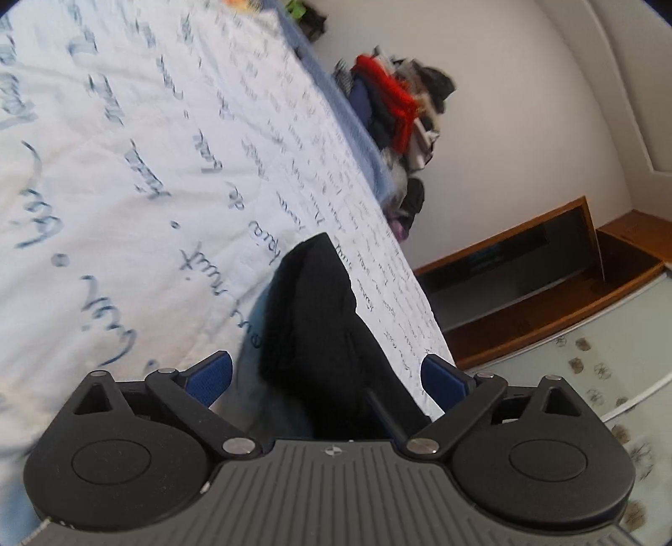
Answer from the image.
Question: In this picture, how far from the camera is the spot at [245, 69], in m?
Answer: 0.344 m

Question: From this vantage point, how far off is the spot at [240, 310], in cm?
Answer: 19.3 cm

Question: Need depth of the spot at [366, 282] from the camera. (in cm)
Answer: 44.2 cm

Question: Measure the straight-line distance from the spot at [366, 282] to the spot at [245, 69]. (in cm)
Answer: 34.5 cm

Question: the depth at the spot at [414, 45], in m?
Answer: 2.063 m

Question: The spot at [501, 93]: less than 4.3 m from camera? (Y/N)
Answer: Y

